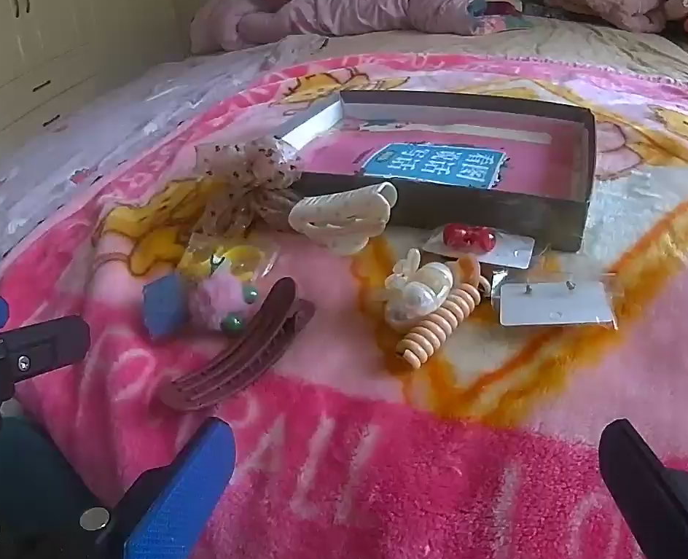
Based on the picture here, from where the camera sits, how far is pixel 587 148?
1.151 feet

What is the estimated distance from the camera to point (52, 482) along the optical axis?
0.226 m

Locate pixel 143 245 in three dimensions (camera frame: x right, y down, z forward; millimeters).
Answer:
(-181, -31, 372)

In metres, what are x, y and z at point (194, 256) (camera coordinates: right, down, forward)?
(-0.119, -0.019, 0.342)

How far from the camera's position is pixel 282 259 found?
1.061 ft

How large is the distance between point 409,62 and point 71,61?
7.228 ft

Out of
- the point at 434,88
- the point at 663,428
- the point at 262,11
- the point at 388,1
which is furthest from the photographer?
the point at 262,11

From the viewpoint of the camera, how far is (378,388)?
9.01 inches

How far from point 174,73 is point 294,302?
4.446 feet

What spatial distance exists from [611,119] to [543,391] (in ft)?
1.457

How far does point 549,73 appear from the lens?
667mm

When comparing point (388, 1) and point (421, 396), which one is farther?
point (388, 1)

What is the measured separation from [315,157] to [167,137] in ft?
1.064

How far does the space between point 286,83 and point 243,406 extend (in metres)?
0.646

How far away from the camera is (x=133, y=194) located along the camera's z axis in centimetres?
50.5

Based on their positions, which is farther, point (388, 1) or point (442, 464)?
point (388, 1)

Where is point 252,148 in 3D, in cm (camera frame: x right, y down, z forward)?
(-7.1, -9.9, 32.5)

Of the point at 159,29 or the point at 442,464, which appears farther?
the point at 159,29

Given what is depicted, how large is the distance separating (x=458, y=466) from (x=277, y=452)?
9.0cm

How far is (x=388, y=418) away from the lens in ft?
0.702

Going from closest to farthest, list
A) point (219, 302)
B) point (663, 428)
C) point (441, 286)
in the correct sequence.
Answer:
point (663, 428), point (441, 286), point (219, 302)

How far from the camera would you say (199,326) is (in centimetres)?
27.4

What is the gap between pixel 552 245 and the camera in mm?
282
